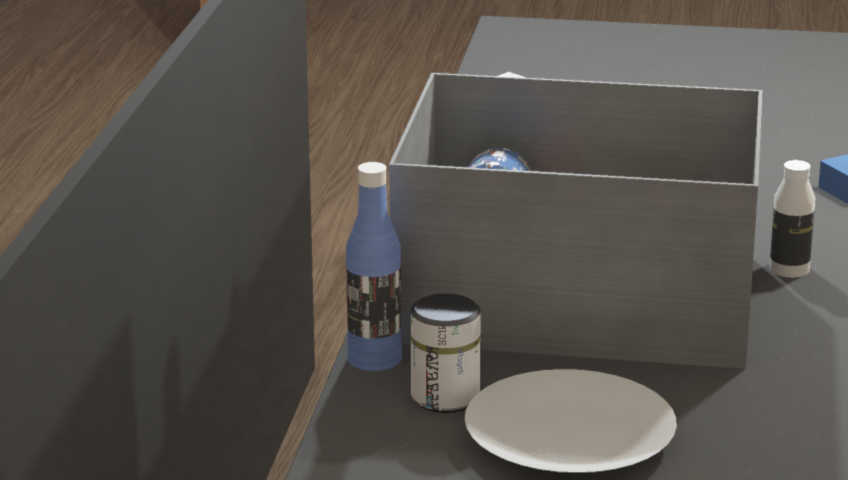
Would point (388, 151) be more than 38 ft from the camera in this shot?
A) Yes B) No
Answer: B
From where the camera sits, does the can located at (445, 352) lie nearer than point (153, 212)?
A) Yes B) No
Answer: A
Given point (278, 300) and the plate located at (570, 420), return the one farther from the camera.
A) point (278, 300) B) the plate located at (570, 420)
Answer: A
